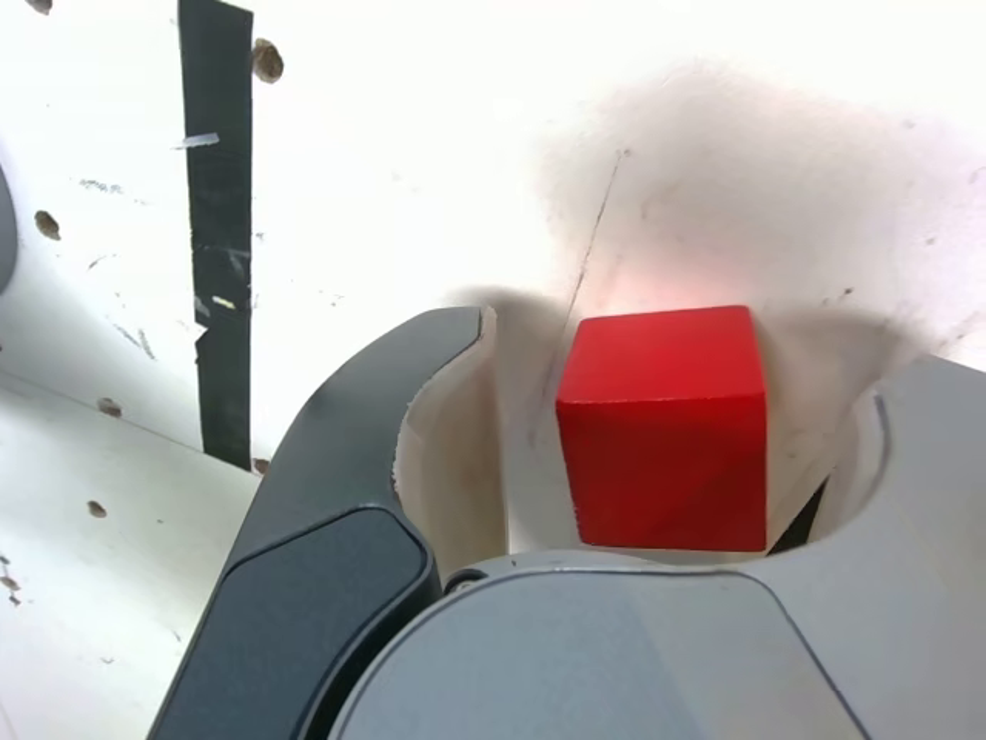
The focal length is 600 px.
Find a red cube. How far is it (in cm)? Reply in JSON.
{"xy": [663, 396], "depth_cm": 11.6}
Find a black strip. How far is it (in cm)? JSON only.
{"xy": [217, 31], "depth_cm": 14.3}
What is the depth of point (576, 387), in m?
0.126
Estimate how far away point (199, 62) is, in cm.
14.8
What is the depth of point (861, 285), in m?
0.132
